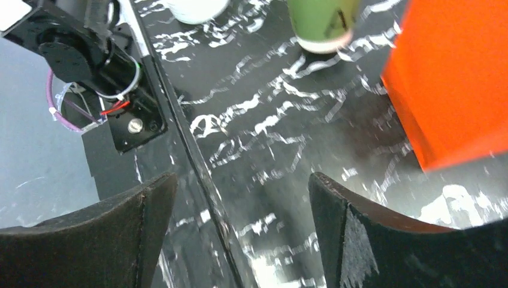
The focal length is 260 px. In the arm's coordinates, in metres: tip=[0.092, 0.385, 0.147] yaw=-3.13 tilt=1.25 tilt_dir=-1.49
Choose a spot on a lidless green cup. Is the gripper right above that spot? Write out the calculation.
Lidless green cup: pixel (321, 17)
Where the gripper would land: (270, 208)
Offset right in the image ≈ 0.065 m
Offset up in the image ≈ 0.163 m
Image right, in the arm's axes = (cos(yaw), sin(yaw)) = (cos(-3.13), sin(-3.13)) = (-1.000, -0.012)
Image up, in the arm's axes = (-sin(yaw), cos(yaw)) = (0.012, -1.000)
Move = offset right * image right + offset up * image up = 0.065 * (-1.000, -0.012) + 0.163 * (0.012, -1.000) = (-0.063, -0.164) m
Target = tip + move = (0.092, 0.385) + (-0.063, -0.164) = (0.029, 0.221) m
Distance to move = sqrt((-0.063)^2 + (-0.164)^2) = 0.176 m
Lined up (within 0.02 m)? 0.176 >= 0.02, so no
